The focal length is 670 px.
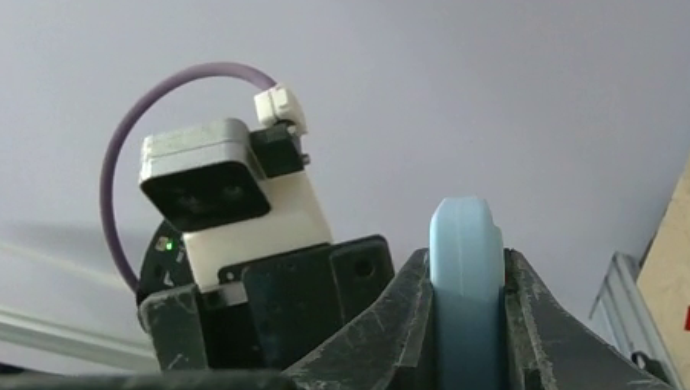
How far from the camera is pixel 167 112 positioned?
2.870ft

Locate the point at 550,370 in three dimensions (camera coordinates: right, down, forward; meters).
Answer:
(0.025, 0.021, 0.078)

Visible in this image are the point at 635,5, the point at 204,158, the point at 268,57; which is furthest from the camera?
the point at 268,57

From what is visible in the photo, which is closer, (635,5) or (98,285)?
(635,5)

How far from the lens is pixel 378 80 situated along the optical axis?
0.760m

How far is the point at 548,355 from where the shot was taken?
0.083 metres

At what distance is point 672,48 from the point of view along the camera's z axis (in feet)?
2.167

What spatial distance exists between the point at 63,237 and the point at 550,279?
68.2 cm

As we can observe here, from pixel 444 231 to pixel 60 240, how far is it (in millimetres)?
1003

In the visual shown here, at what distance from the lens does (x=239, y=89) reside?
0.828 meters

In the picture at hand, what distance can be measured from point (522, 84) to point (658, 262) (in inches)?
9.66

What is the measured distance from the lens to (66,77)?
2.930 ft

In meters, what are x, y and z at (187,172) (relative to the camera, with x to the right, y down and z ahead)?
(-0.057, -0.009, 0.266)

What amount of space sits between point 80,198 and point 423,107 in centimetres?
50.3

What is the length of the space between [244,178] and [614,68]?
0.546 m

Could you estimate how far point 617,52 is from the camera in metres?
0.678

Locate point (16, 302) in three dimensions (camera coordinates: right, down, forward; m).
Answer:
(-0.495, 0.164, 1.138)

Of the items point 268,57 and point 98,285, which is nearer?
point 268,57

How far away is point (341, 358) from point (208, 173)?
18.8 cm

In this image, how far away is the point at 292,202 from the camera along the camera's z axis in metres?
0.288

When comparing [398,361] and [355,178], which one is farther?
[355,178]

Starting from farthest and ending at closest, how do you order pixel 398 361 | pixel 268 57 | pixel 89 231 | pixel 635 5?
pixel 89 231 → pixel 268 57 → pixel 635 5 → pixel 398 361

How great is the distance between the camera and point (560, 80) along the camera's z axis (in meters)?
0.705
